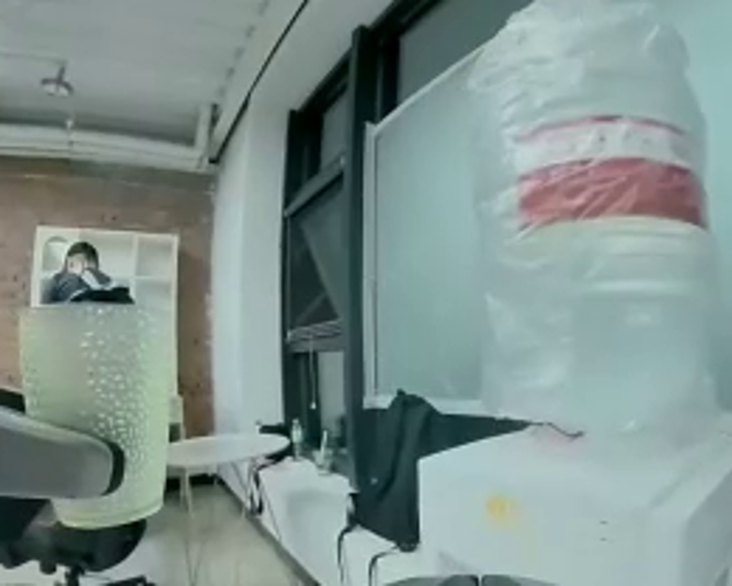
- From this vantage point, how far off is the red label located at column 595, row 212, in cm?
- 33.1 cm
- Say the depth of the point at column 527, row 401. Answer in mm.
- 347 mm
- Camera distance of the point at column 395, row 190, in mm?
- 1773 mm
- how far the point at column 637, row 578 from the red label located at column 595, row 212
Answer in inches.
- 11.8 in
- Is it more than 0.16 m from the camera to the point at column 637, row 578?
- Yes
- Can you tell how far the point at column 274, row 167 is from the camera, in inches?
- 109.9 in
